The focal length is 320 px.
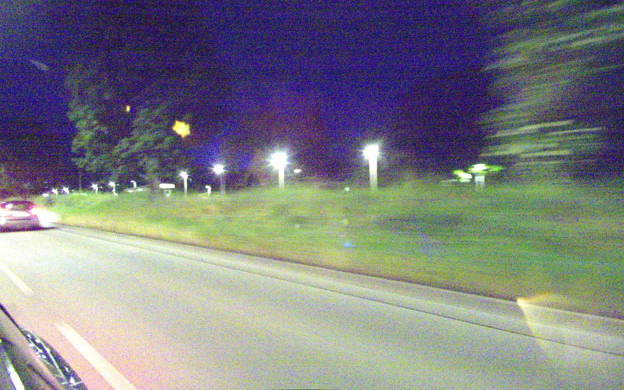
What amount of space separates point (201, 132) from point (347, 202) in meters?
9.87

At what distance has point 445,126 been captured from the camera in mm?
25753

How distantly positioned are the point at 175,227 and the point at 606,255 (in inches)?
403

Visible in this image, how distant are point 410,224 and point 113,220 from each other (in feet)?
43.4

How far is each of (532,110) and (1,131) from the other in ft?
172

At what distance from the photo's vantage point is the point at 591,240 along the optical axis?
4.73 metres

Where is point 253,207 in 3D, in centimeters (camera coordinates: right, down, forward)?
(-189, 48, 1157)

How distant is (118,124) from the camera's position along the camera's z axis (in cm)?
1885

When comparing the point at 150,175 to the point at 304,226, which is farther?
the point at 150,175

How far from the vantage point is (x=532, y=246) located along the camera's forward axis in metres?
5.26

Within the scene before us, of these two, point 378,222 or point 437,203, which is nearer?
point 437,203

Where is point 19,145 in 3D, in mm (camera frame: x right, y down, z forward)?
(-33029, -5407, 37302)

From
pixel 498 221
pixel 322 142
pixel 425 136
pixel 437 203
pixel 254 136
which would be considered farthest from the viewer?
pixel 322 142

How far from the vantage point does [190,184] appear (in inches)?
2031

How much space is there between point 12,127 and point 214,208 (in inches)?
1737

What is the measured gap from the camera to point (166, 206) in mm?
16031

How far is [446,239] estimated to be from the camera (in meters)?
6.12

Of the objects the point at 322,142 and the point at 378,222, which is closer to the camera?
the point at 378,222

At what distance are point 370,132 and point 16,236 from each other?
94.3ft

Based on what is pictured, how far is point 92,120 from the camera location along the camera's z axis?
56.2 feet

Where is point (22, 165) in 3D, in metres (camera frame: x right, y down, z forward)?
(-32.30, -3.18, 36.84)

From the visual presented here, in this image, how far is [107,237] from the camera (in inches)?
515

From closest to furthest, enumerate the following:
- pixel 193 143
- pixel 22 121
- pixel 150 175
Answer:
pixel 193 143, pixel 150 175, pixel 22 121
